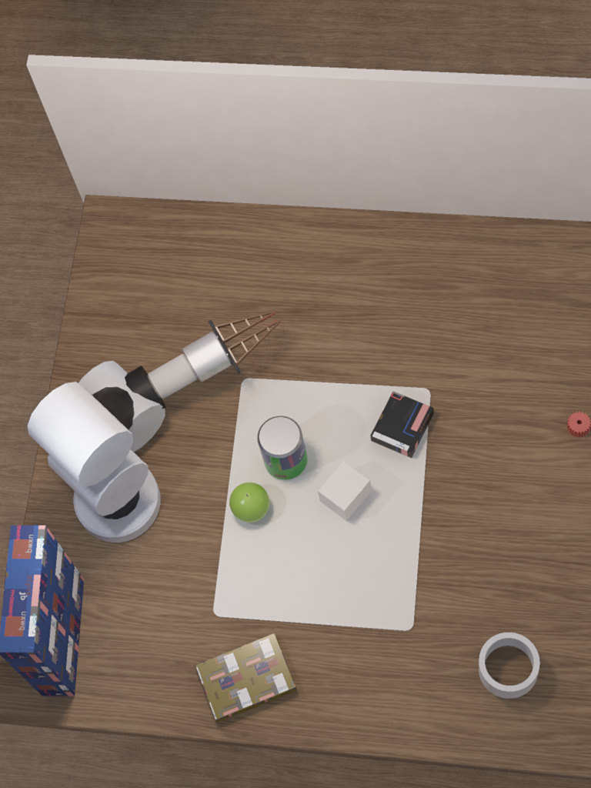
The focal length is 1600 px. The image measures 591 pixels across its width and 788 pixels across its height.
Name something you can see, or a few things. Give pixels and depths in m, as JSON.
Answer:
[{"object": "box", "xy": [245, 678], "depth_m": 2.548}]

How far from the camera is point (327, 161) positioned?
275.9cm

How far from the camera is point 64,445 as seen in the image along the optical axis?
7.802 feet

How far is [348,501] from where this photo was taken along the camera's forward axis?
261.8 cm

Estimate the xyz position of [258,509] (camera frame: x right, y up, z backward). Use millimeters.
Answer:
(-61, -190, -2627)

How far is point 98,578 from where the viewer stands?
266.0 cm

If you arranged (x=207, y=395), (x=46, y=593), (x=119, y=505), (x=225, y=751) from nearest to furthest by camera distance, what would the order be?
(x=46, y=593)
(x=119, y=505)
(x=207, y=395)
(x=225, y=751)

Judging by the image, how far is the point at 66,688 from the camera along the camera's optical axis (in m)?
2.535

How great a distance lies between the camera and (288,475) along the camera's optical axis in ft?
8.785

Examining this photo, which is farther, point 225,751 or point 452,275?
point 225,751

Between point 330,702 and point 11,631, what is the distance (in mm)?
529

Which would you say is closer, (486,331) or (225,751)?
(486,331)

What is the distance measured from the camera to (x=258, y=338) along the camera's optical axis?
2.812 meters

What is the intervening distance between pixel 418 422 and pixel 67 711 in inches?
29.31

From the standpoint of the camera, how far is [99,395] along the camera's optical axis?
2.539m

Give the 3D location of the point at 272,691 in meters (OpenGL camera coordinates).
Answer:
(-0.036, -0.470, -2.536)

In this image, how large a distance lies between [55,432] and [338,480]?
19.76 inches

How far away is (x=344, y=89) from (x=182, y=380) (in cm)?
54.4
